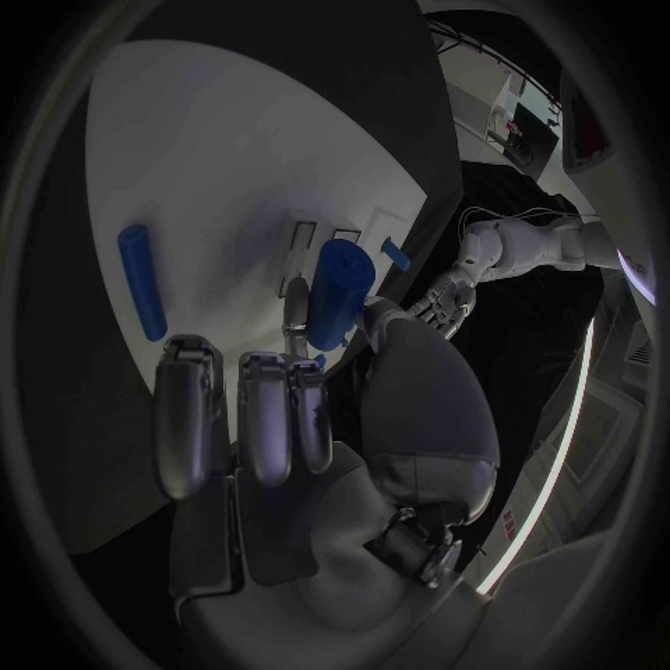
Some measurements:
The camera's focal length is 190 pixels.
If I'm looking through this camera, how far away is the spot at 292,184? 10.4 cm
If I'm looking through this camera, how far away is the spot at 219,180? 7.2 cm
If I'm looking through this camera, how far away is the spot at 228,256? 10.2 cm
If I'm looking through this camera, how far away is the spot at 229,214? 8.7 cm
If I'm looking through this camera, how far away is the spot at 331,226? 14.3 cm
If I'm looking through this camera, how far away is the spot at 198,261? 8.9 cm
